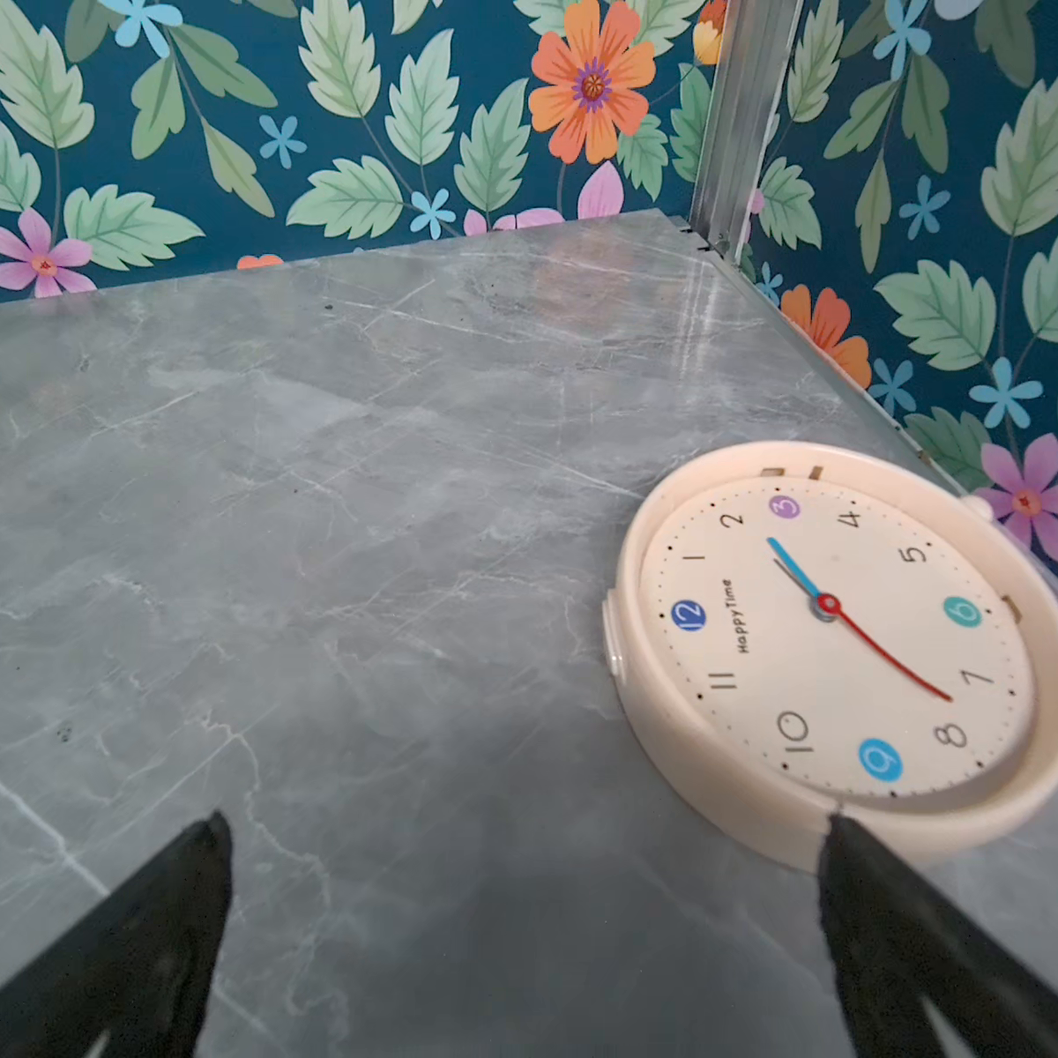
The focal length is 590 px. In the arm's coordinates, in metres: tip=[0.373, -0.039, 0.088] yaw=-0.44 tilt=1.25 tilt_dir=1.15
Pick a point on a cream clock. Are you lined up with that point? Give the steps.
Cream clock: at (830, 631)
Spot straight below the gripper: (519, 963)
Offset right in the image: about 0.090 m
Offset up in the image: about 0.068 m
Image right, in the arm's axes = (cos(yaw), sin(yaw)) = (cos(-0.44), sin(-0.44)) = (0.905, -0.426)
Image up, in the arm's axes = (-sin(yaw), cos(yaw)) = (0.426, 0.905)
Move = offset right * image right + offset up * image up = 0.090 * (0.905, -0.426) + 0.068 * (0.426, 0.905) = (0.110, 0.023) m
Target = tip + move = (0.373, -0.039) + (0.110, 0.023) = (0.483, -0.016) m
Length of the move = sqrt(0.110^2 + 0.023^2) = 0.112 m
Lined up (within 0.02 m)? 0.112 >= 0.02, so no
